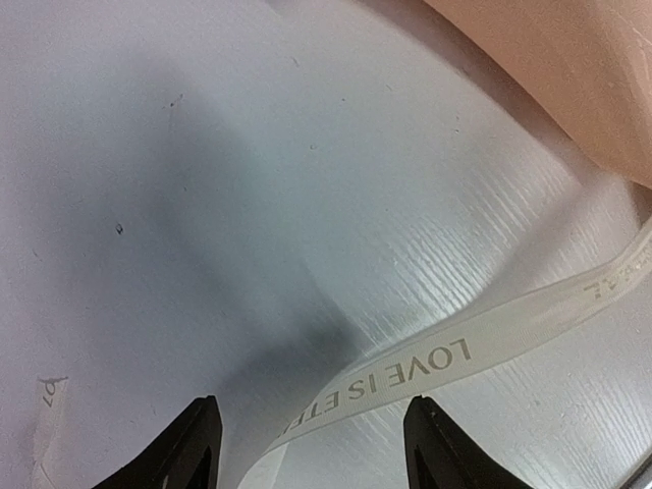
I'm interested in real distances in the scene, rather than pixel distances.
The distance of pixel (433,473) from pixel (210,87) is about 16.3 cm.
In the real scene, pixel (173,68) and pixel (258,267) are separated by 10.1 cm, point to point.
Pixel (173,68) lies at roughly 13.9 cm from the camera.
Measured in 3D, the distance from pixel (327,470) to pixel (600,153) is 20.6 cm.
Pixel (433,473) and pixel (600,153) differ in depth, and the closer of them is pixel (433,473).
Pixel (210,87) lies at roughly 13.9 cm from the camera.
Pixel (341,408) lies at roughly 13.9 cm from the camera.
